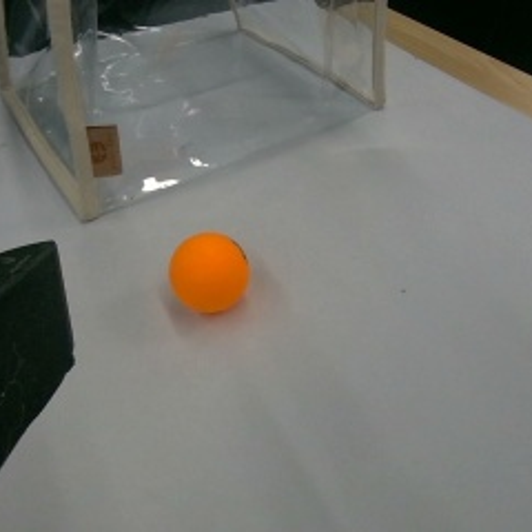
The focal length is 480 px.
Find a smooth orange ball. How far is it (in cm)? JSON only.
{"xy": [209, 269], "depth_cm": 22.8}
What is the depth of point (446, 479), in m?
0.192
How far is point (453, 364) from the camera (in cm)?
22.8
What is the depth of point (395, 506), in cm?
18.6
